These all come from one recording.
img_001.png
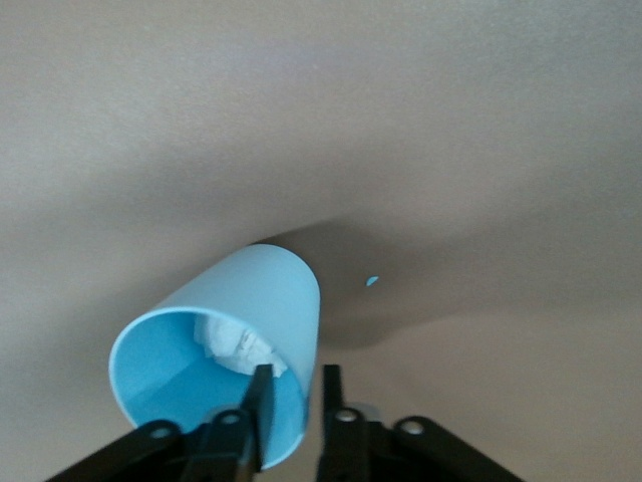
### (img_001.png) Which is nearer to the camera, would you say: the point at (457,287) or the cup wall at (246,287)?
The cup wall at (246,287).

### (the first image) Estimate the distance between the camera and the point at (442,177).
0.172 m.

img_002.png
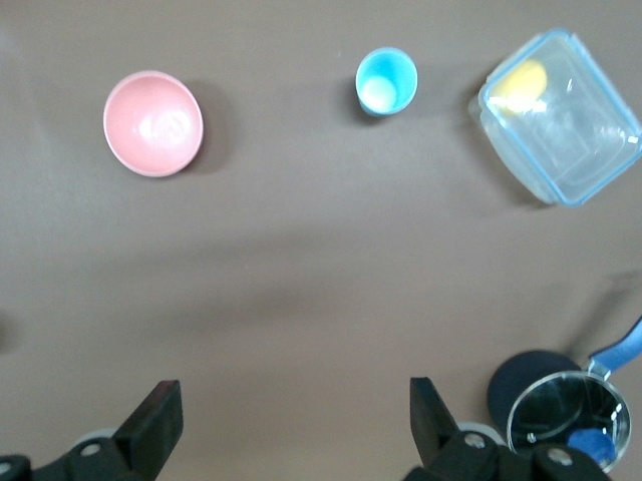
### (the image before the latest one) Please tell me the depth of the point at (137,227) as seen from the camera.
0.204 m.

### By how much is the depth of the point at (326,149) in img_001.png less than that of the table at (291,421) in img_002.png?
0.460 m.

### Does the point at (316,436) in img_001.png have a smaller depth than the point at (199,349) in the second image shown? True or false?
True.

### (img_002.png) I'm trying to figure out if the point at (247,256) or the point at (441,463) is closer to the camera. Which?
The point at (441,463).

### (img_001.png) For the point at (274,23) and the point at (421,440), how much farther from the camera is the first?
0.054 m.

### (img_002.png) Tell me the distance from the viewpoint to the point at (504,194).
0.577 m.

